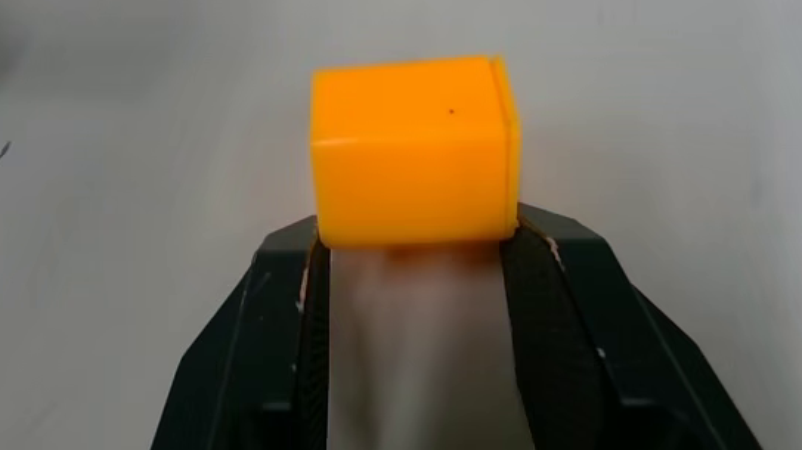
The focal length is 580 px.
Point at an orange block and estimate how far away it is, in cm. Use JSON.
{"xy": [414, 139], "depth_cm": 8.0}
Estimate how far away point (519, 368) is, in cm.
8.6
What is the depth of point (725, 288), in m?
0.094
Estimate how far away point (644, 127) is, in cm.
11.0
